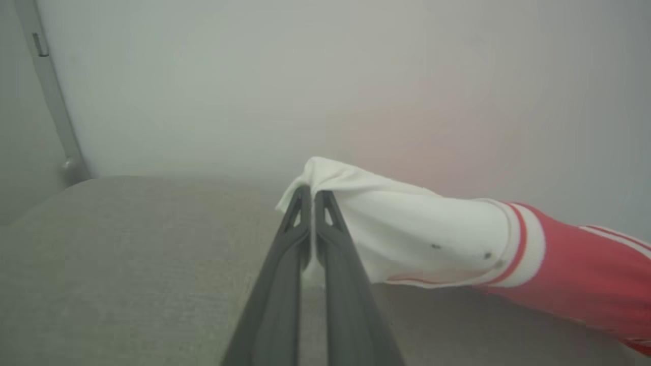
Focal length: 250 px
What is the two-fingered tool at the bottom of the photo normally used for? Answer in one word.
Gripping

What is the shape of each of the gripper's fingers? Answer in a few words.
Long, narrow and tapered

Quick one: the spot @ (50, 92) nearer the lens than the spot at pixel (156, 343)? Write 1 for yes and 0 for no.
0

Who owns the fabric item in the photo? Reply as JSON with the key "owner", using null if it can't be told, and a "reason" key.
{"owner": null, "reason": "The photo doesn't show who owns it."}

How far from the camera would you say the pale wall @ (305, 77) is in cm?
Approx. 41.2 cm.

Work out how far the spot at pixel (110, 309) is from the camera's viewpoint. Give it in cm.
Approx. 18.5 cm.

